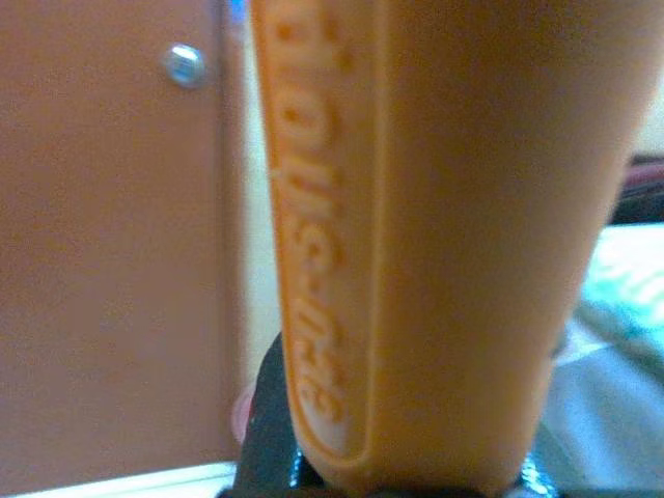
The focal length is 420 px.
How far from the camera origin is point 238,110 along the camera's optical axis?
0.692 metres

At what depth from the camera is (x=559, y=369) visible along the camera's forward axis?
0.653m

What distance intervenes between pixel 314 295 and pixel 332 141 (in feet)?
0.068

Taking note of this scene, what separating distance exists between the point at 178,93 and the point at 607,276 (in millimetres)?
707

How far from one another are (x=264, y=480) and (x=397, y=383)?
0.027 meters

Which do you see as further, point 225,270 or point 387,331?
point 225,270

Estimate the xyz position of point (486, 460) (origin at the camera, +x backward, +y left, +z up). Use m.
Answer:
(-0.058, -0.021, -0.029)

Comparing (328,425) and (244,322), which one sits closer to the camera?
(328,425)

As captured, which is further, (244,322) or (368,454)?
(244,322)

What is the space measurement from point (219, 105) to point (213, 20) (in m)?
0.123

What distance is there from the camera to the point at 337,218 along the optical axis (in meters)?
0.051

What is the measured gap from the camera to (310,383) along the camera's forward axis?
0.063 meters

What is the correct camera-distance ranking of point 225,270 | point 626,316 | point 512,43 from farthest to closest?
1. point 225,270
2. point 626,316
3. point 512,43

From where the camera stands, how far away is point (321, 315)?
0.057 meters

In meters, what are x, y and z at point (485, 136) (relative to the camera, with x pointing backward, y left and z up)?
(-0.042, -0.015, 0.011)

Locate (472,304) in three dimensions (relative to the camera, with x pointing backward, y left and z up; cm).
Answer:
(-4.9, -1.6, -0.6)

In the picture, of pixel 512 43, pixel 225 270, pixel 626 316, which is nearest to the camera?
pixel 512 43

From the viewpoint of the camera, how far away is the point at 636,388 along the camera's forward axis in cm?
54.5

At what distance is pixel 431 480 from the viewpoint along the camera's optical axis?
61 mm

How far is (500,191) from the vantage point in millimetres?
44

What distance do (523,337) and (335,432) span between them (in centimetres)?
3.0

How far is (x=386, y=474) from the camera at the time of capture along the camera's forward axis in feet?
0.201

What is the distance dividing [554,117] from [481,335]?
0.026 meters
